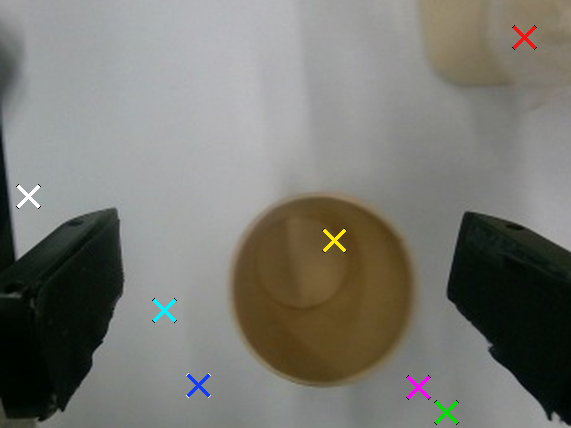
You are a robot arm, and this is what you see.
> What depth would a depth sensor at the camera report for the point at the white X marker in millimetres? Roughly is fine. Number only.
224
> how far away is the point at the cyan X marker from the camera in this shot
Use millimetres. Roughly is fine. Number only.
231
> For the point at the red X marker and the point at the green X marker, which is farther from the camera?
point at the green X marker
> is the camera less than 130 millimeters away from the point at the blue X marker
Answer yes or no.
No
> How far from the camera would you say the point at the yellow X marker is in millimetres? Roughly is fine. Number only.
231
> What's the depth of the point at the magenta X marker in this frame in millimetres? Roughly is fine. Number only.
239
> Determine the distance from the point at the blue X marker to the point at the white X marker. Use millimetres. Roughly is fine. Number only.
154
